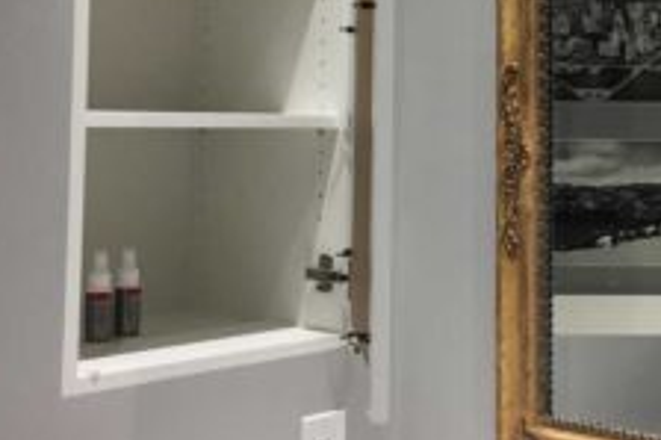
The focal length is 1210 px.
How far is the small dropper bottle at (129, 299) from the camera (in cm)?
153.3
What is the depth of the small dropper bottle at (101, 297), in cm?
150.5
